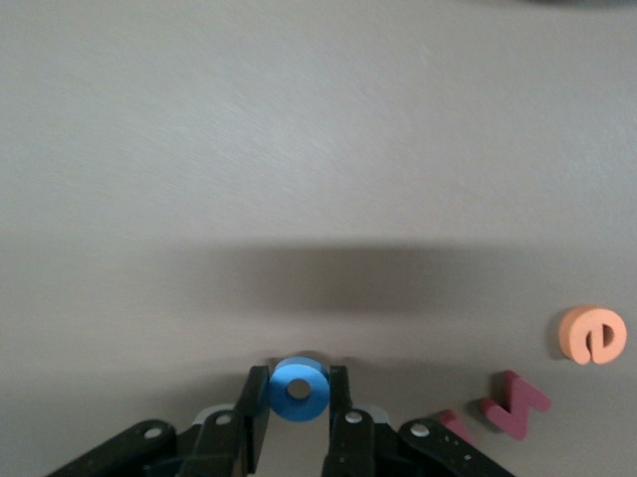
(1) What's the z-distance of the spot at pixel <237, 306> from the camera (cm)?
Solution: 16.8 centimetres.
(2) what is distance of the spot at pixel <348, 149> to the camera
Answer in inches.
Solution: 6.4 inches.
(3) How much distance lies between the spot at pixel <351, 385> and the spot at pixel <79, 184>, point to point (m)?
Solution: 0.146 metres.
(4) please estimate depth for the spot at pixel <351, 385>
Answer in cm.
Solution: 17.3 centimetres.
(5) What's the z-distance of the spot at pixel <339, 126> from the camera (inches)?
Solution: 6.3 inches.
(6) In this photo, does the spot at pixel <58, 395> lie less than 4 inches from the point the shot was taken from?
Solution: No.
